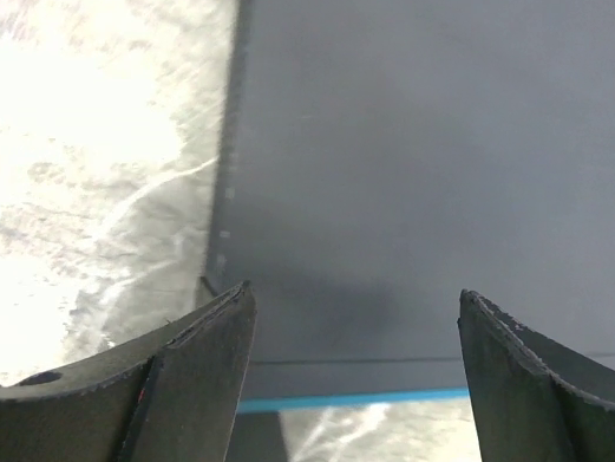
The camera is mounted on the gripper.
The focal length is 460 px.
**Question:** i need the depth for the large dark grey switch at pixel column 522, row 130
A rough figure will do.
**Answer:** 234 millimetres

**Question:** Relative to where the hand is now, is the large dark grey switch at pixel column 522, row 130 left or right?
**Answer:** right

